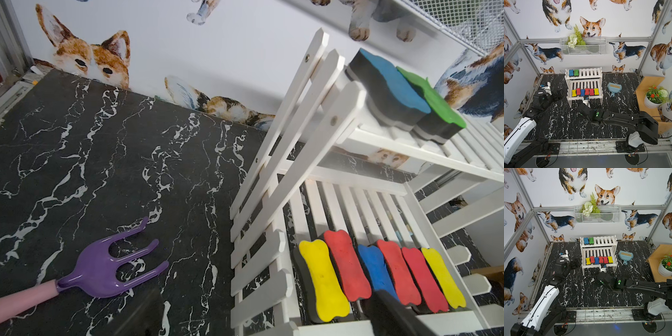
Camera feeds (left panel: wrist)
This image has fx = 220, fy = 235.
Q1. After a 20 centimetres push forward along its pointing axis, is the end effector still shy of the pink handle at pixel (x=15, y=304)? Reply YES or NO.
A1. NO

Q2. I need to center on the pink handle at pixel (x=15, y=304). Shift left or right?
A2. left

